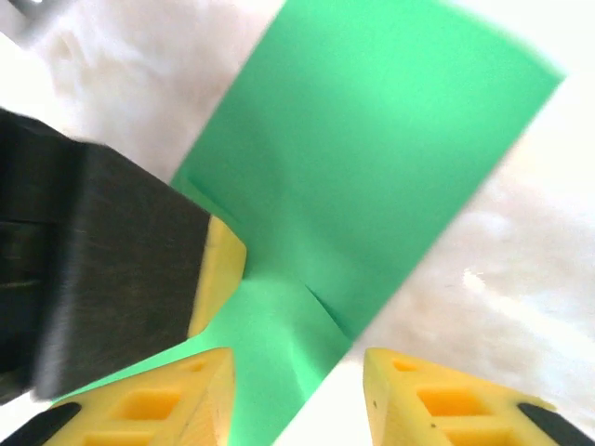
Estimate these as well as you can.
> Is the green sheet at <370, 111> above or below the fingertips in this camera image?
The green sheet at <370, 111> appears above the fingertips in the camera image.
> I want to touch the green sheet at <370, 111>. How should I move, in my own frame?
Looks like 24 mm right, 54 mm up and 59 mm forward.
